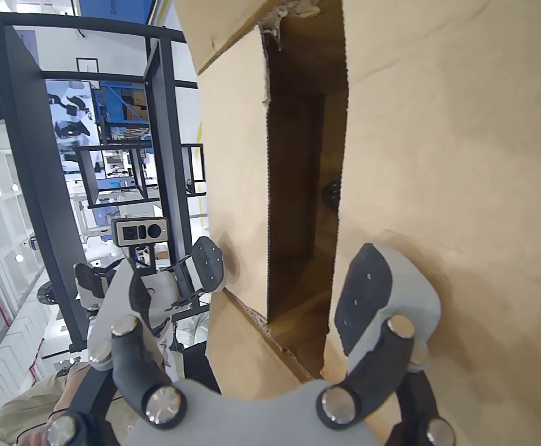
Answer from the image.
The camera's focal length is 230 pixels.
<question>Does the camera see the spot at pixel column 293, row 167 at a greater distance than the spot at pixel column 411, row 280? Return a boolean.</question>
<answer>true</answer>
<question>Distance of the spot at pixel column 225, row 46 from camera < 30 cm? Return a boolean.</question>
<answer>true</answer>
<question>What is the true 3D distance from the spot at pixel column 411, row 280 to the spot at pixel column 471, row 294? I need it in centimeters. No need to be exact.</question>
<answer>2 cm</answer>
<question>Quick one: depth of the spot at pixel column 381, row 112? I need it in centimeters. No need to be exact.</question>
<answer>9 cm</answer>
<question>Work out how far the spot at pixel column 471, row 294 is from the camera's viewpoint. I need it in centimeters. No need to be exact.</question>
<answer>8 cm</answer>
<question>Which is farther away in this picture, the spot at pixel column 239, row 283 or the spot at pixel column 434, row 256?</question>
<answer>the spot at pixel column 239, row 283</answer>
